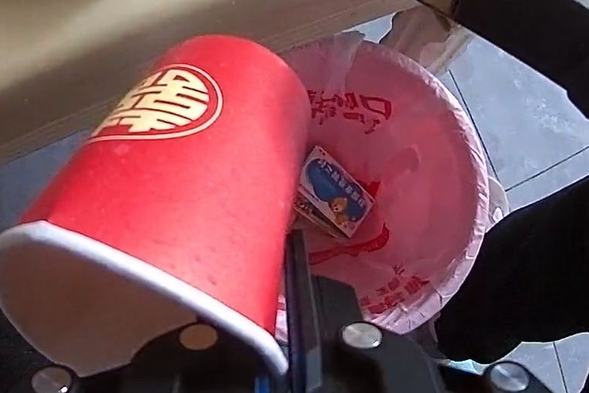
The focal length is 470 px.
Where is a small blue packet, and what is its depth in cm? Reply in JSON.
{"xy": [335, 193], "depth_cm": 58.8}
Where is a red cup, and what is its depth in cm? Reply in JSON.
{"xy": [155, 205], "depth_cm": 7.2}
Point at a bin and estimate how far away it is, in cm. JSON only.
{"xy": [425, 205], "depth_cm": 46.1}
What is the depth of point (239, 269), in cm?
7.5
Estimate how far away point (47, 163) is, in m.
0.634
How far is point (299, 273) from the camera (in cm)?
9.4
